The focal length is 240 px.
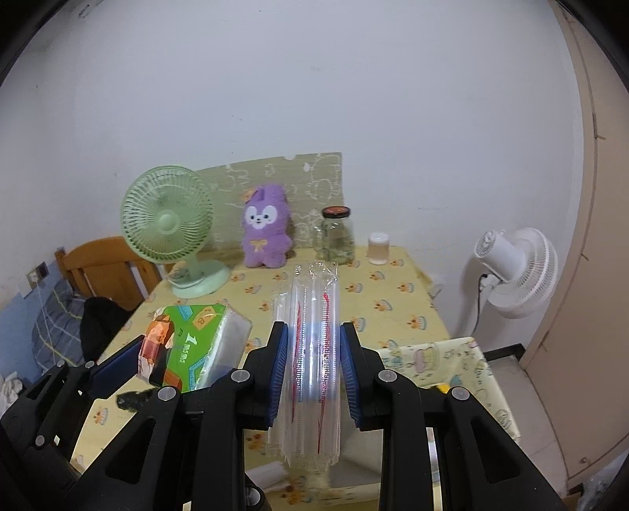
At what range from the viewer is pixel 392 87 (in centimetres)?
48.8

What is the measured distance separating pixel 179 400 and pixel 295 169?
649 millimetres

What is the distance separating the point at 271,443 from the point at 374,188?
2.147 ft

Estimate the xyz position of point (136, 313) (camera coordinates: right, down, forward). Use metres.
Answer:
(-0.453, 0.114, 0.497)

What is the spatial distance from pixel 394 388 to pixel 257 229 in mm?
584

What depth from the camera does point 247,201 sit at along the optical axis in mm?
630

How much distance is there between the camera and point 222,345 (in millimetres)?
105

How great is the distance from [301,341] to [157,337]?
0.09 m

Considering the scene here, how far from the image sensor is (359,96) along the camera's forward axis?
512mm

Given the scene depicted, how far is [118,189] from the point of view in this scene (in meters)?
0.64

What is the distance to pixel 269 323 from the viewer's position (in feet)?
1.49

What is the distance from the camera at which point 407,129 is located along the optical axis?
547 mm

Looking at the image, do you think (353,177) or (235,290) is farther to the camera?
(353,177)

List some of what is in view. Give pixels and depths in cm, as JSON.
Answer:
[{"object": "white floor fan", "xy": [515, 267], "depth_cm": 51.0}, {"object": "patterned fabric basket", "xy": [440, 354], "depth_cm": 24.8}]

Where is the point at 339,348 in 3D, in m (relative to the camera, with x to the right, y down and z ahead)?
(0.012, 0.037, 0.109)

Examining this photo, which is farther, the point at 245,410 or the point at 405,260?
the point at 405,260

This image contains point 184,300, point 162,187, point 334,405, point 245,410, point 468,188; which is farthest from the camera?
point 468,188

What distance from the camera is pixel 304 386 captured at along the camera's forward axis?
10.4cm
